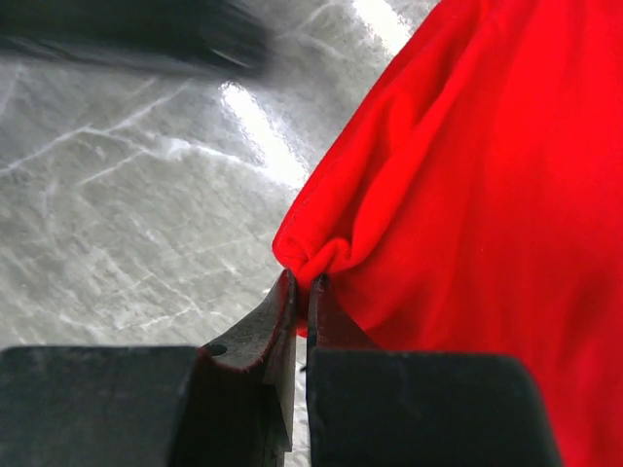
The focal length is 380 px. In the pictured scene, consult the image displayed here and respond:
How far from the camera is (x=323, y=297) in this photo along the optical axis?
0.114 metres

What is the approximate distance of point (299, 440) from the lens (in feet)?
0.220

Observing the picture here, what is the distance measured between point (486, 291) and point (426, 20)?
0.395 ft

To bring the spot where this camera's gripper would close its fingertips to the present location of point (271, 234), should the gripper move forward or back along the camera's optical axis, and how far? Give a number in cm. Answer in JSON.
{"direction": "forward", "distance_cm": 7.3}

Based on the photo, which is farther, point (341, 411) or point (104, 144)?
point (104, 144)

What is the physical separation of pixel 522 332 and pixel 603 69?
115 mm

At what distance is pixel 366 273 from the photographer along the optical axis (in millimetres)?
162

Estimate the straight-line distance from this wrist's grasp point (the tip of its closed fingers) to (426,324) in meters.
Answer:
0.063

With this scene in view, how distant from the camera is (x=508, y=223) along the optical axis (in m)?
0.168

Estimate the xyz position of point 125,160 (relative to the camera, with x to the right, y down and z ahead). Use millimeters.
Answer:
(-120, -44, 236)

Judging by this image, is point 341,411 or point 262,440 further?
point 262,440

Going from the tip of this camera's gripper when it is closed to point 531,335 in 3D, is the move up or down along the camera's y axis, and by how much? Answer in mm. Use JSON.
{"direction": "down", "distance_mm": 29}

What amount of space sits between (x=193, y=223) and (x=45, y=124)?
0.119m

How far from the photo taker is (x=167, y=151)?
0.741ft

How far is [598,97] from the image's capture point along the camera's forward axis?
0.152 meters

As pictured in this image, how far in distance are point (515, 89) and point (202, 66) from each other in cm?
15.6

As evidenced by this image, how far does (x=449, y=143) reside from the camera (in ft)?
0.518

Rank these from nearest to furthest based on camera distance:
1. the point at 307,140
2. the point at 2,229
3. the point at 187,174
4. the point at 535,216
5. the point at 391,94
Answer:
the point at 391,94 < the point at 535,216 < the point at 307,140 < the point at 187,174 < the point at 2,229

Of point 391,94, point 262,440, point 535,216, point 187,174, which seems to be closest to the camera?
point 262,440

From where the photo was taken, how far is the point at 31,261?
28.1cm

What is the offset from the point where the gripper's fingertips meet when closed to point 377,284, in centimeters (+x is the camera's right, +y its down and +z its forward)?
(3.0, 0.4, 1.4)

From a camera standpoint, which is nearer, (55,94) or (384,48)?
(384,48)

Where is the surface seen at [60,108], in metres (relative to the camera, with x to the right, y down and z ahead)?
(-0.163, -0.077, 0.238)

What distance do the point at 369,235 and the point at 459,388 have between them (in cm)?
11.7

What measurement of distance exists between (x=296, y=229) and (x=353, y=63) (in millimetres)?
98

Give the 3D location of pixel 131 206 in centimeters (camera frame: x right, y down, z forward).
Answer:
(-12.0, -1.6, 24.4)

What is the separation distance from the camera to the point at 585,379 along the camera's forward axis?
0.172 m
